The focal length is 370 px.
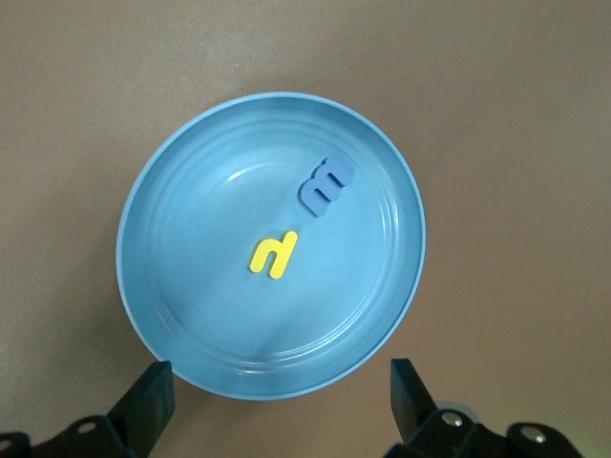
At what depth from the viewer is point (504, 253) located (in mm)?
314

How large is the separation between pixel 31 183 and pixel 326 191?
0.561ft

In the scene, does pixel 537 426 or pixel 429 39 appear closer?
pixel 537 426

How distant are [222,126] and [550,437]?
200 millimetres

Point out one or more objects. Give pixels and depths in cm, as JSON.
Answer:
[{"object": "blue letter", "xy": [324, 184], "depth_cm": 24.3}, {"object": "yellow letter", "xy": [279, 252], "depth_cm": 24.1}, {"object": "sky blue plate", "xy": [143, 286], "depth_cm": 21.6}]

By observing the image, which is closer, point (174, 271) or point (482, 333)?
point (174, 271)

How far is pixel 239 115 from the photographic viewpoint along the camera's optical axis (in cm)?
21.5

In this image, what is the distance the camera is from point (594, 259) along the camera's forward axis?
13.78 inches

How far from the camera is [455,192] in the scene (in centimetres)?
28.7

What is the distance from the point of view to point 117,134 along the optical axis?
0.689 feet

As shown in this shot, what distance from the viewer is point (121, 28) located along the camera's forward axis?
201 millimetres

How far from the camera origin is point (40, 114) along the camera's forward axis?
197mm

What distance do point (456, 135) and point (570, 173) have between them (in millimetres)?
126

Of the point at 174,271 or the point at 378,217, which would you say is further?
the point at 378,217

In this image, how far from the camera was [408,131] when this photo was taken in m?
0.264

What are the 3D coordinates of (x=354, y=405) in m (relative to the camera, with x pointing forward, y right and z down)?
(0.299, 0.038, 0.143)

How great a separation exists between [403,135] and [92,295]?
0.755 ft

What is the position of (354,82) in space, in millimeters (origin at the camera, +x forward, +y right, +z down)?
(245, 31, -99)
